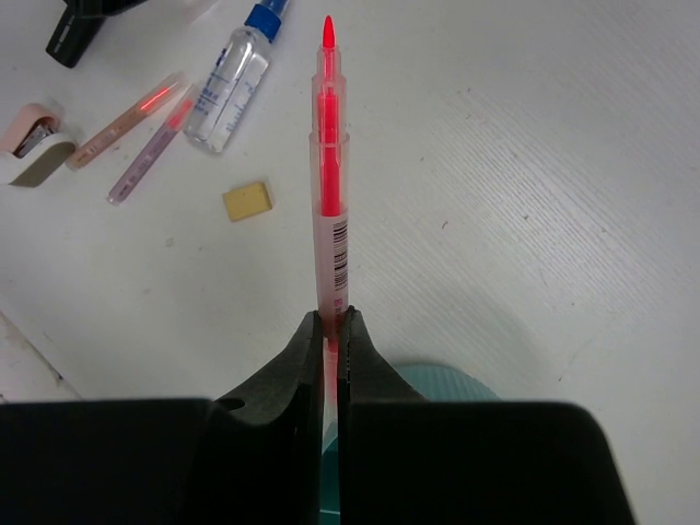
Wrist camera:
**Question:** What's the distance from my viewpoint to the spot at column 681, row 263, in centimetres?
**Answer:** ~30.6 cm

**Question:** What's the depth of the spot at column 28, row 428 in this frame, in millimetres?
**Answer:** ~33 mm

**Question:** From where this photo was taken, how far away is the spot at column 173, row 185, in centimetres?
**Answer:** ~34.9 cm

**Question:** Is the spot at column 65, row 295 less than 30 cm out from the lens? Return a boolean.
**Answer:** False

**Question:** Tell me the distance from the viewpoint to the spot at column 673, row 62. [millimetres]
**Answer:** ~295 mm

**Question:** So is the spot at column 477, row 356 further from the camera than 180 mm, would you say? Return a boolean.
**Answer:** True

